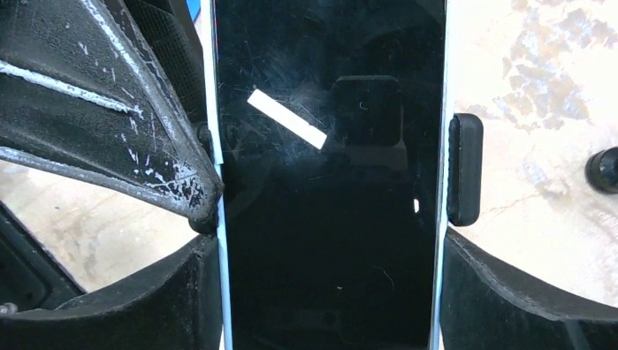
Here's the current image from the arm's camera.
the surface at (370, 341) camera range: 4.8 inches.
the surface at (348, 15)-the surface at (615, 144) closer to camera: The surface at (348, 15).
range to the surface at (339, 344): 4.9 inches.
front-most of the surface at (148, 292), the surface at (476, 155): The surface at (148, 292).
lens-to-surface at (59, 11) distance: 4.2 inches.
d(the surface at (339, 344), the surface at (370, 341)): 0.4 inches.
